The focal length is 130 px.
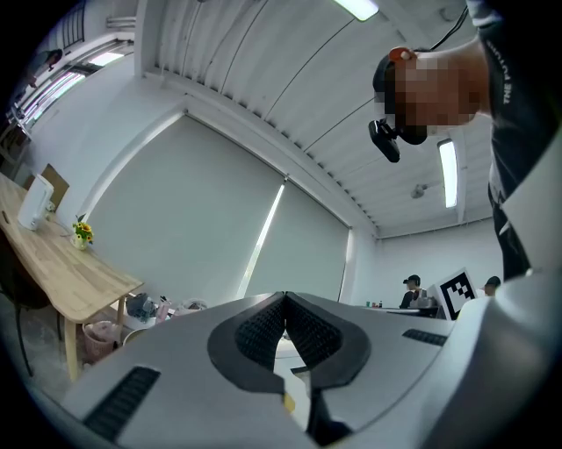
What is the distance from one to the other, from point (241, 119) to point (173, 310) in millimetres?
2272

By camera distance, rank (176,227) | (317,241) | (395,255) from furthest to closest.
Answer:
(395,255), (317,241), (176,227)

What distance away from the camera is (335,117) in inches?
48.75

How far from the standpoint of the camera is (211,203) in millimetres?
1299

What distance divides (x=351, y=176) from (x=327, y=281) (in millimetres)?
1745

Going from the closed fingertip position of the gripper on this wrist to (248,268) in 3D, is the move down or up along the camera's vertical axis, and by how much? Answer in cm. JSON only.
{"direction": "down", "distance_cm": 41.1}

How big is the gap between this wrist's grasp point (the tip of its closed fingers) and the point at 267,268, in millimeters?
1457

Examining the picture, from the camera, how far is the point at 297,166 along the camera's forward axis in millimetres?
1843

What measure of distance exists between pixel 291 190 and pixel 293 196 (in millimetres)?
100

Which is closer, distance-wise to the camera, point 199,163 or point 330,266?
point 199,163

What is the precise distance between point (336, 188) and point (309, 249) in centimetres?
112.2

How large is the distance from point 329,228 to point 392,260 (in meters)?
1.75

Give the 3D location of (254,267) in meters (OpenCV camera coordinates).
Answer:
(-0.312, 0.444, 1.412)

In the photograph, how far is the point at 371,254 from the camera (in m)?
2.58

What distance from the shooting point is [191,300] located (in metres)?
1.02

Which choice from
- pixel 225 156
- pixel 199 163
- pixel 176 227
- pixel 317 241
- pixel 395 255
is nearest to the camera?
pixel 176 227

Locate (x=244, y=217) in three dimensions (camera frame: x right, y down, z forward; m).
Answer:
(-0.437, -0.115, 1.489)

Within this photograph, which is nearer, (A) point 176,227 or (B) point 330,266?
(A) point 176,227

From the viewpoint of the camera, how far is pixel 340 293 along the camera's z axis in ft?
6.93

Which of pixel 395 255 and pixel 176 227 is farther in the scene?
pixel 395 255

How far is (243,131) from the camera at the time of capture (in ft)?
4.88

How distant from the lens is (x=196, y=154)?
1266mm

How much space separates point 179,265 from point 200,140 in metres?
1.46

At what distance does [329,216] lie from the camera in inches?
91.31

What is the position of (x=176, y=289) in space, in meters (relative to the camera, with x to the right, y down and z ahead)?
(-0.984, 0.588, 0.975)

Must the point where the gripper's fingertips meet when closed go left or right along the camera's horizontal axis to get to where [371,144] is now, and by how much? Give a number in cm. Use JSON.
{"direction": "right", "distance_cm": 113.4}

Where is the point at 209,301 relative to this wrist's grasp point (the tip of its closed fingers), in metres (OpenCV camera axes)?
(-0.734, 0.687, 1.011)
